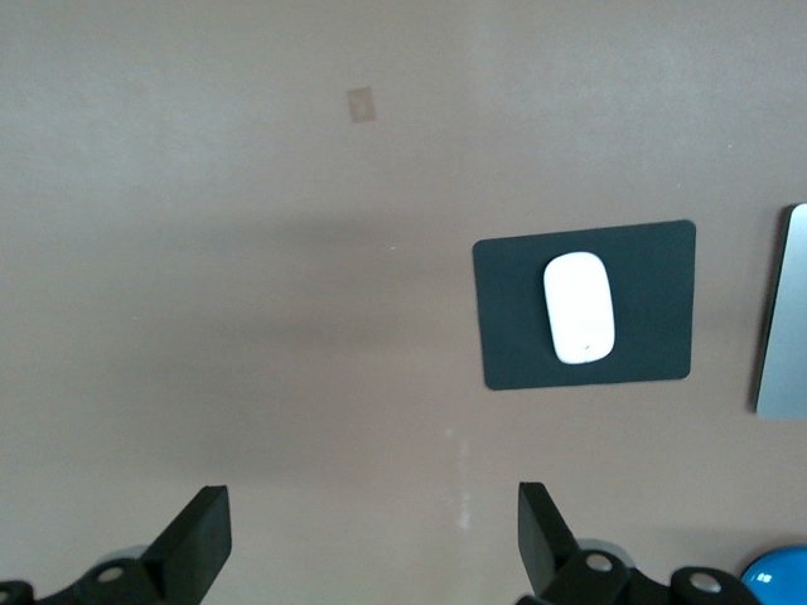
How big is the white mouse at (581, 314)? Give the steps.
True size ≈ 11.4 cm
Edge pixels: (571, 252), (589, 362)
Size in the image = √((589 − 571)² + (362 − 252)²) = 111 px
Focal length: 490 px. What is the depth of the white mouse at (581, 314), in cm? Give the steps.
Distance from the camera = focal length × true size / size in the image = 490 × 11.4 / 111 = 50.3 cm
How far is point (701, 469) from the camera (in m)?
0.53
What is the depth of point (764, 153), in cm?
42.4
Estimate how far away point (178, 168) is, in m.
0.49
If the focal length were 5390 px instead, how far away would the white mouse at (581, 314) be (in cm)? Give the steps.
Distance from the camera = focal length × true size / size in the image = 5390 × 11.4 / 111 = 553.6 cm
